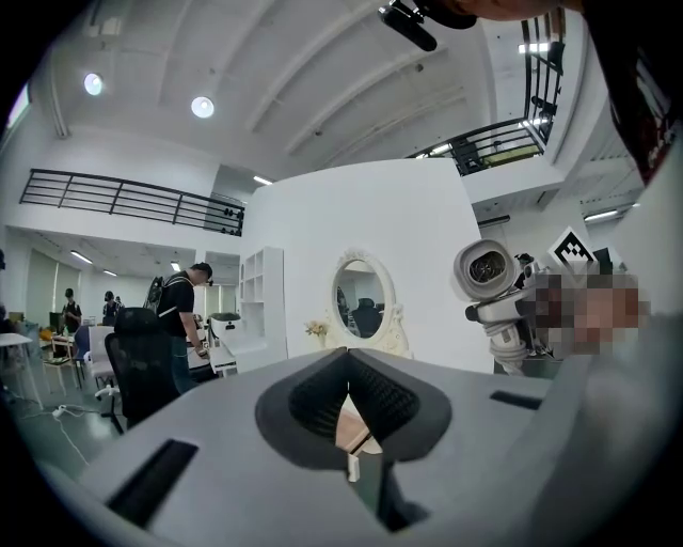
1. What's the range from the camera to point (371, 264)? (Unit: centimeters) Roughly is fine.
106 centimeters
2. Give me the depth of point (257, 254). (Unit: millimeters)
1877 millimeters
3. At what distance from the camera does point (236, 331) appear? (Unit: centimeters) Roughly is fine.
237 centimeters
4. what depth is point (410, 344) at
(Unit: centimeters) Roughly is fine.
88 centimeters
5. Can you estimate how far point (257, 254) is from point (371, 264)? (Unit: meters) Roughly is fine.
1.51 meters
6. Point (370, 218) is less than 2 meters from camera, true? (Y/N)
Y
